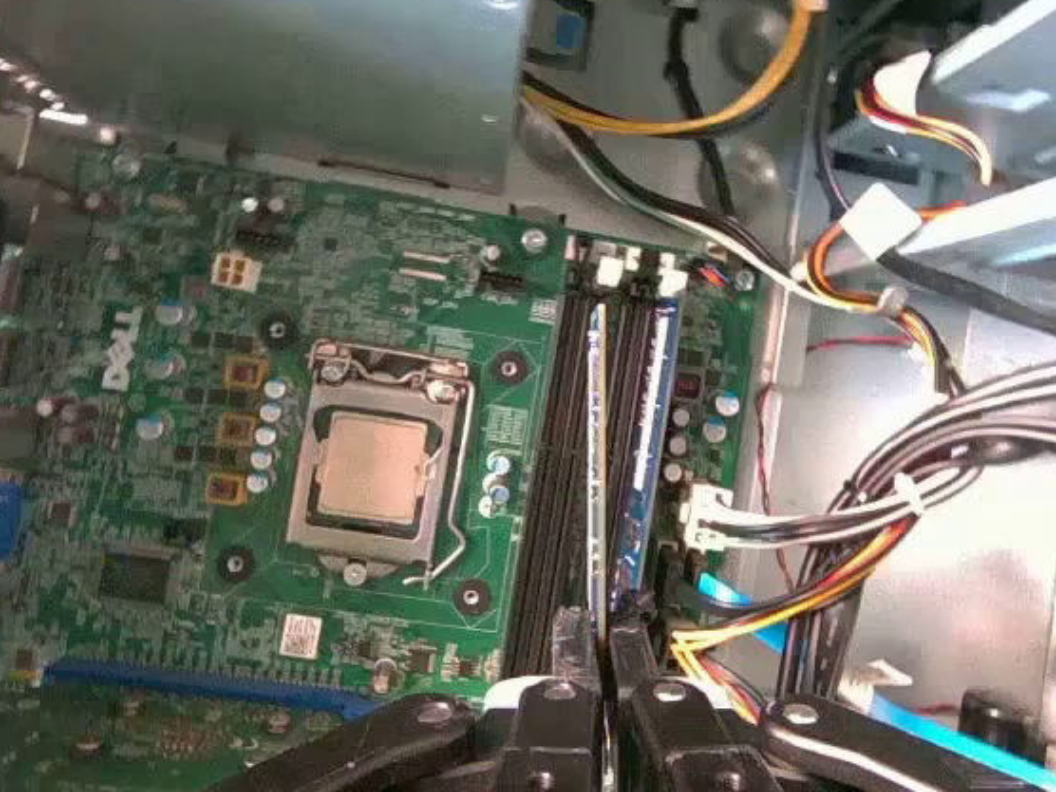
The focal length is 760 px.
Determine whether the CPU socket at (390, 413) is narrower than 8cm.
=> yes
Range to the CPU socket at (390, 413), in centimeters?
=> The CPU socket at (390, 413) has a depth from the camera of 24.2cm.
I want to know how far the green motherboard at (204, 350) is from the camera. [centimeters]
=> The distance between the lens and the green motherboard at (204, 350) is 24.1cm.
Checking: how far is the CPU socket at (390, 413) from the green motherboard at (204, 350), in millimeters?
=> The vector from the CPU socket at (390, 413) to the green motherboard at (204, 350) has a length of 63mm.
